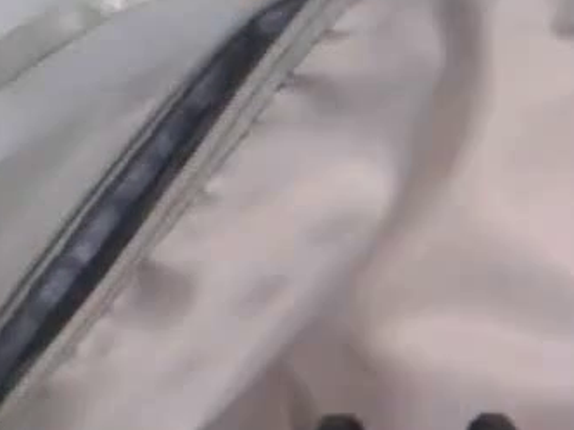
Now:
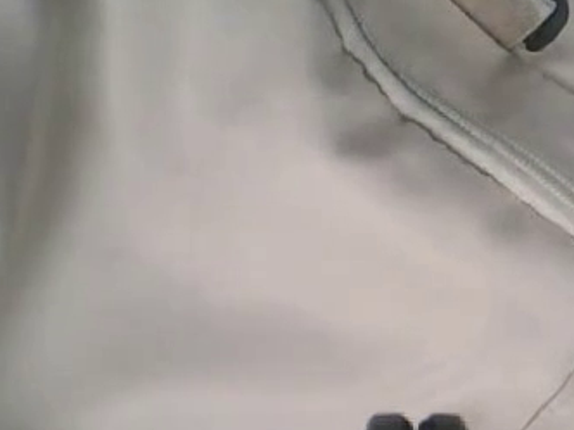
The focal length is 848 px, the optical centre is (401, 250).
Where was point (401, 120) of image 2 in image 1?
out of view
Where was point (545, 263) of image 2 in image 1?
out of view
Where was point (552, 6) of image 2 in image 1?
out of view
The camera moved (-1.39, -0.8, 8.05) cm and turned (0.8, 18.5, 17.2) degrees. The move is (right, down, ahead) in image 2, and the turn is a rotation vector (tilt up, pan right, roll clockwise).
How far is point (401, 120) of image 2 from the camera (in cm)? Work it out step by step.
In image 1: out of view, so can't triangulate
Estimated depth ≈ 20.0 cm
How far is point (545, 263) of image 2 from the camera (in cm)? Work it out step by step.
In image 1: out of view, so can't triangulate
Estimated depth ≈ 20.6 cm
